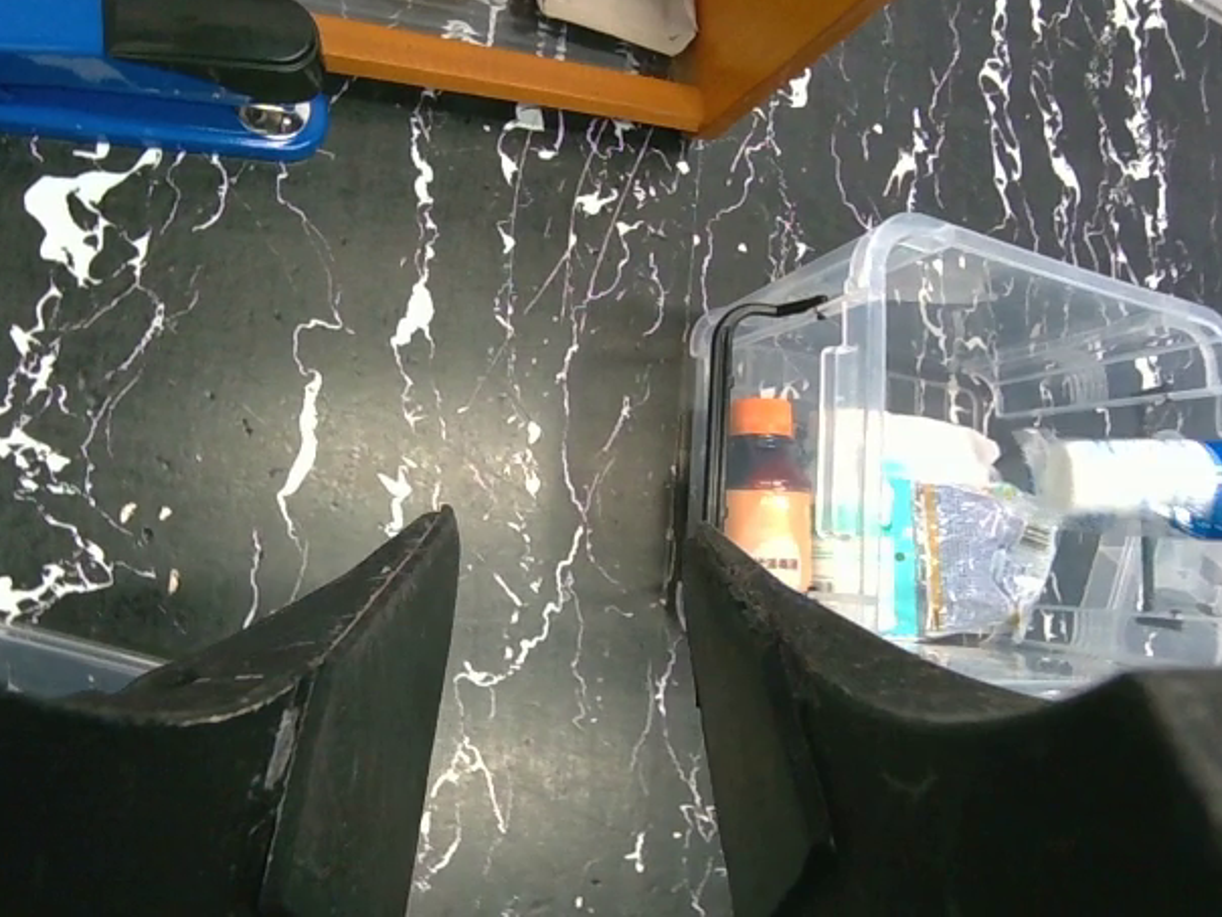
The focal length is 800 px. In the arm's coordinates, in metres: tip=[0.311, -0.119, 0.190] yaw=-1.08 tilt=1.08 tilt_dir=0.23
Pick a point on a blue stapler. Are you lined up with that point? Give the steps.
Blue stapler: pixel (152, 65)
Going straight down, the gripper lands at: (381, 545)
Error right in the picture ~ -0.087 m
Error up in the picture ~ 0.149 m
Picture right, in the arm's axes = (cos(yaw), sin(yaw)) = (cos(-1.08), sin(-1.08)) = (0.471, -0.882)
Picture up, in the arm's axes = (-sin(yaw), cos(yaw)) = (0.882, 0.471)
Move = error right * picture right + error up * picture up = -0.087 * (0.471, -0.882) + 0.149 * (0.882, 0.471) = (0.090, 0.147) m
Target = tip + move = (0.311, -0.119) + (0.090, 0.147) = (0.401, 0.028) m
Length of the move = sqrt(0.090**2 + 0.147**2) = 0.172 m
Lined up (within 0.02 m)? 0.172 >= 0.02, so no
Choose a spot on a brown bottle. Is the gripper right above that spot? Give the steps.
Brown bottle: pixel (767, 490)
Going straight down, the gripper lands at: (381, 545)
Error right in the picture ~ 0.150 m
Error up in the picture ~ 0.023 m
Picture right, in the arm's axes = (cos(yaw), sin(yaw)) = (cos(-1.08), sin(-1.08)) = (0.471, -0.882)
Picture up, in the arm's axes = (-sin(yaw), cos(yaw)) = (0.882, 0.471)
Move = error right * picture right + error up * picture up = 0.150 * (0.471, -0.882) + 0.023 * (0.882, 0.471) = (0.091, -0.121) m
Target = tip + move = (0.311, -0.119) + (0.091, -0.121) = (0.402, -0.240) m
Length of the move = sqrt(0.091**2 + (-0.121)**2) = 0.151 m
Lined up (within 0.02 m)? 0.151 >= 0.02, so no
